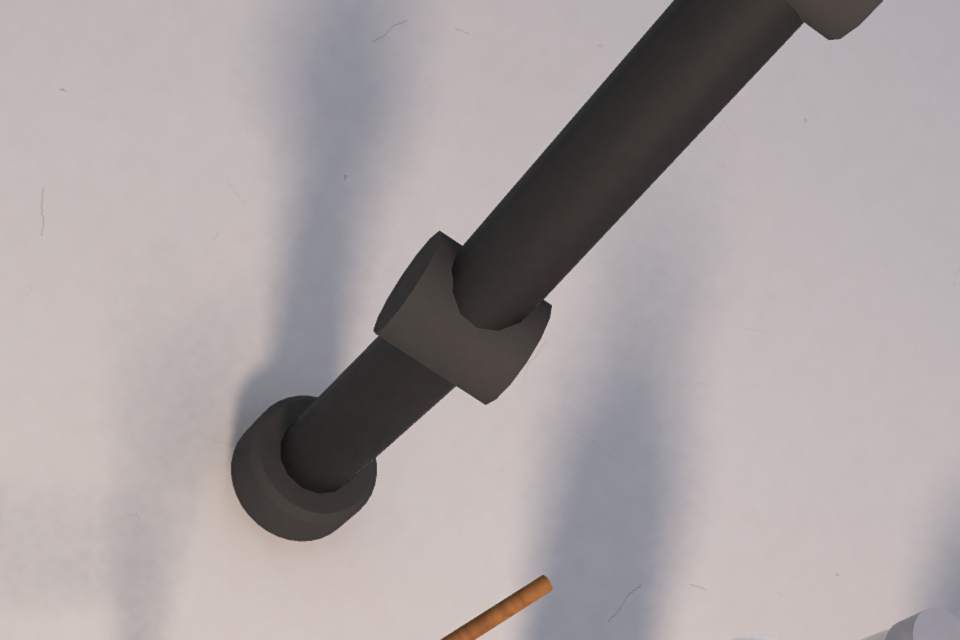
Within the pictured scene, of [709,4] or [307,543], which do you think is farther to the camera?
[307,543]

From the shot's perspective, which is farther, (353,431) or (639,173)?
(353,431)

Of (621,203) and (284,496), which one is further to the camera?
(284,496)

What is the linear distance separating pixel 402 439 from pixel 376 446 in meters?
0.128

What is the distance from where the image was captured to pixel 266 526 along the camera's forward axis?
2.935 ft

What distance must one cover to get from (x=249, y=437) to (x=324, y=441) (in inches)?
2.36

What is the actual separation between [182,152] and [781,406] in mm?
409

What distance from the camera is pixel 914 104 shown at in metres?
1.309

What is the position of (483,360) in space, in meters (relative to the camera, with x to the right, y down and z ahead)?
(0.001, 0.017, 0.746)

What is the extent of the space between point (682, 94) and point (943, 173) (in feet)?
2.285

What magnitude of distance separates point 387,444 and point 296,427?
57mm

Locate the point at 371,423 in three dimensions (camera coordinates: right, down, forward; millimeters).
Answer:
(-51, 48, 817)

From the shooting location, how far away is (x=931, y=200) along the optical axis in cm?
127.0

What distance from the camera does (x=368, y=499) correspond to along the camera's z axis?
902mm

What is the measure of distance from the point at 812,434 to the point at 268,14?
429 mm

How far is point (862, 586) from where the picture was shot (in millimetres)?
1076

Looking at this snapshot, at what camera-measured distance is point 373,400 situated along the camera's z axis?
805 millimetres

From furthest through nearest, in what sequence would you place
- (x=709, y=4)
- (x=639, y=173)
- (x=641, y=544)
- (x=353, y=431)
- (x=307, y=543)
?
(x=641, y=544) > (x=307, y=543) > (x=353, y=431) > (x=639, y=173) > (x=709, y=4)

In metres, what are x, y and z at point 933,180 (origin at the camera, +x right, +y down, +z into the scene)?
(0.332, -0.102, 1.281)

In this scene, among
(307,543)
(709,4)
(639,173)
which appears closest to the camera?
(709,4)

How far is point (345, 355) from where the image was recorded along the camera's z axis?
97.2cm

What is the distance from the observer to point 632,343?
1075 millimetres

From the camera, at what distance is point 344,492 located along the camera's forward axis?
89.3 cm
